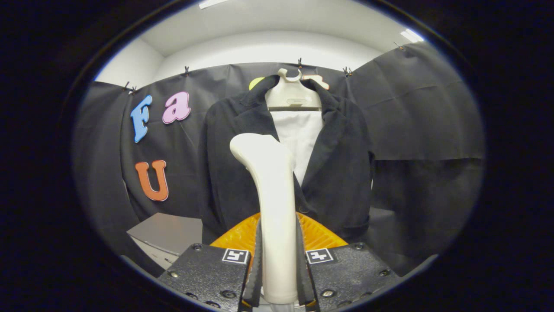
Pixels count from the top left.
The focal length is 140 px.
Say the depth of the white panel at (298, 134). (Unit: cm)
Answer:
27.4 centimeters
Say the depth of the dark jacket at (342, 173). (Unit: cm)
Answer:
26.9 centimeters
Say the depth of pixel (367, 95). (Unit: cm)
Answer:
67.7 centimeters
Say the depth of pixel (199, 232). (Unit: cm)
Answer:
38.5 centimeters
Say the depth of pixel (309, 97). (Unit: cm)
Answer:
30.7 centimeters
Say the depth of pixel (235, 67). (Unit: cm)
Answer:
66.4 centimeters
